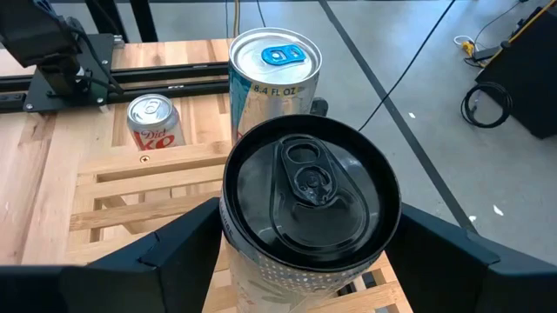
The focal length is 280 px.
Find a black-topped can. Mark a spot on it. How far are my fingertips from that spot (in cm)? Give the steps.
Where the fingertips would meet: pixel (303, 206), depth ≈ 10.9 cm
Black-topped can: pixel (310, 199), depth ≈ 9.0 cm
Forward = object depth - fingertip depth = 9.0 - 10.9 = -1.9 cm
Right of the fingertips ≈ 0.0 cm
Down from the fingertips ≈ -0.5 cm
Straight-line distance = sqrt(forward^2 + right^2 + down^2) = sqrt((-1.9)^2 + 0.0^2 + (-0.5)^2) = 2.0 cm
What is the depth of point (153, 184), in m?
0.251
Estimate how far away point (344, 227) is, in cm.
8.8
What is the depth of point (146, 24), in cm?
121.8
